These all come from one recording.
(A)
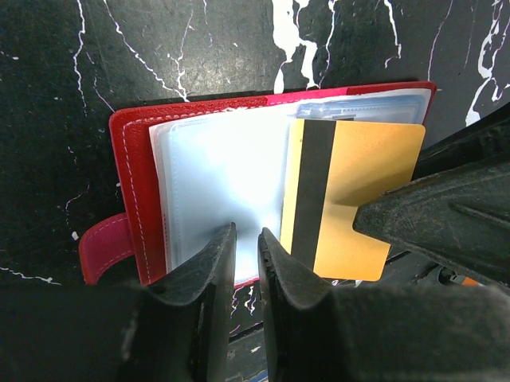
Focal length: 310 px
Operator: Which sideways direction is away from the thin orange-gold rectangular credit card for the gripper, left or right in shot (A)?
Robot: left
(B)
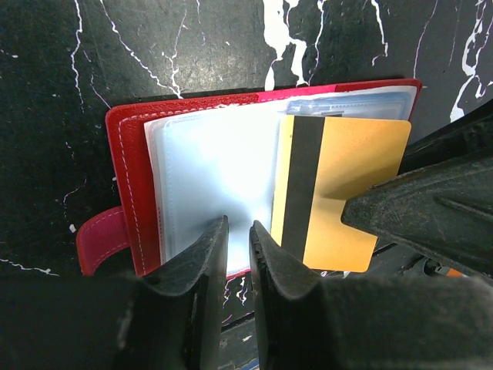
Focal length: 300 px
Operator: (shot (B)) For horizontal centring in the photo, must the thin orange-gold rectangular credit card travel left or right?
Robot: left
